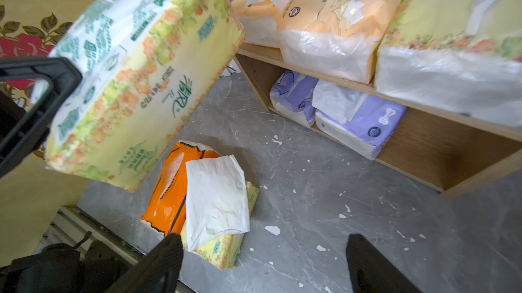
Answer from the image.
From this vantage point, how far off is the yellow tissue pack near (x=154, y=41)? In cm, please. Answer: about 10.3cm
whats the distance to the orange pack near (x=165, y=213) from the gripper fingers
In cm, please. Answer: about 28.3cm
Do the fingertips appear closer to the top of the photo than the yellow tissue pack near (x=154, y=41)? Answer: no
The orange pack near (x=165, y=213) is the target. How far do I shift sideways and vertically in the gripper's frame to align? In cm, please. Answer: left: 15.9cm; down: 16.4cm
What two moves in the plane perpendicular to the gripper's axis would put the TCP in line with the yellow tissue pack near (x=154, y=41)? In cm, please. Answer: left: 5.8cm; up: 8.2cm
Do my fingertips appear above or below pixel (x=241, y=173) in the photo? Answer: below
